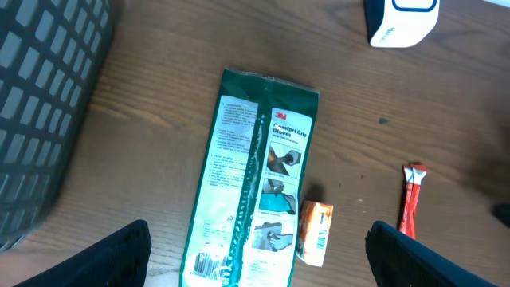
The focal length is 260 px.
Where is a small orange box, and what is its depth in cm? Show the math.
Pixel: (315, 211)
Edges: (307, 263), (318, 202)
Size in pixels = sqrt((318 - 307)^2 + (263 - 202)^2) = 62 px
Real size: about 7.4 cm
Distance = focal length * real size / size in pixels = 260 * 7.4 / 62 = 31.0 cm
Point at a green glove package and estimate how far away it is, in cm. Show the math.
Pixel: (240, 249)
Edges: (201, 176), (299, 194)
Size in pixels = sqrt((299 - 201)^2 + (194 - 176)^2) = 100 px
Real size: about 12.9 cm
Distance = focal length * real size / size in pixels = 260 * 12.9 / 100 = 33.5 cm
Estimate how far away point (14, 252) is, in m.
0.318
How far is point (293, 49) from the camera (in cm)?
41.0
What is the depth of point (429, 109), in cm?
42.6
